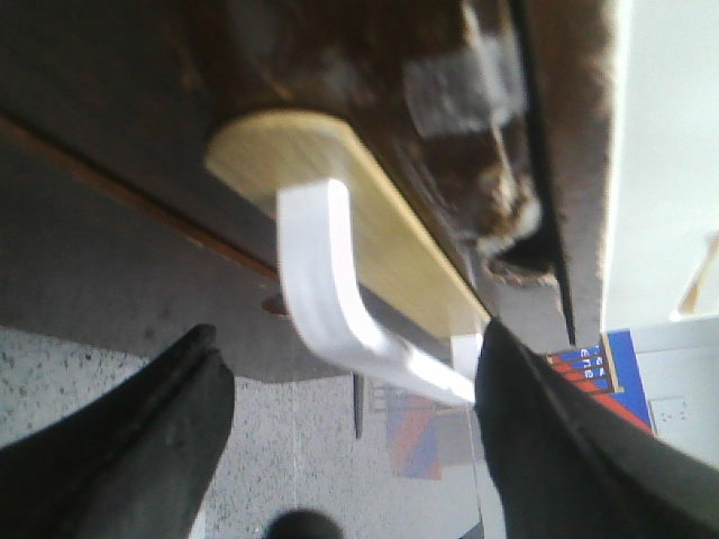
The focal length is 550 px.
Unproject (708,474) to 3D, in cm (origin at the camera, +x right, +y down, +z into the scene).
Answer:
(4.3, 2.8, 6.8)

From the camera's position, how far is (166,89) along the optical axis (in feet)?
0.286

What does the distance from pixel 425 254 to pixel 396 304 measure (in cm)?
4.2

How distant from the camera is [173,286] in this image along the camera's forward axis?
0.173 m

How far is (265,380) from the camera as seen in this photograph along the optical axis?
1.143ft

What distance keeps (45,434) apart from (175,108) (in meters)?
0.052

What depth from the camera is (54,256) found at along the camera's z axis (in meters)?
0.144

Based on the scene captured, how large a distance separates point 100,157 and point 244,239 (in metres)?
0.044

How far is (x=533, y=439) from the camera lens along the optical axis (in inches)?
3.62

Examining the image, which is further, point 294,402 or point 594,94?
point 294,402

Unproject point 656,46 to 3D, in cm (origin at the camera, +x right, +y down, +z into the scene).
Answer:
(4.9, -3.3, 9.2)

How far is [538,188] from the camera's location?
116 millimetres

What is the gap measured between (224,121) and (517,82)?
0.159 feet

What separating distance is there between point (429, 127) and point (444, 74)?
0.013m

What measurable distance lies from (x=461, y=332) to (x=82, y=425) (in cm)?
16.8

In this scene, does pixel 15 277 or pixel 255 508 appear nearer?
pixel 15 277

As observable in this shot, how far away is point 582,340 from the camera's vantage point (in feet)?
0.849

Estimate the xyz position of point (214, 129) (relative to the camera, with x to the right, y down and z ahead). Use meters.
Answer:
(-0.026, -0.020, 0.097)

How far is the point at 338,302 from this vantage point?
108 mm

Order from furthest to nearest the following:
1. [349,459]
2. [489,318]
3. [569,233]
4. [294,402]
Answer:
[349,459] > [294,402] > [489,318] > [569,233]

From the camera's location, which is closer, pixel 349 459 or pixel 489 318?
pixel 489 318

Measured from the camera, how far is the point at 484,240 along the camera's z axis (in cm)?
14.2

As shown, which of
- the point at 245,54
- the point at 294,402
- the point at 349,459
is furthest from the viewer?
the point at 349,459
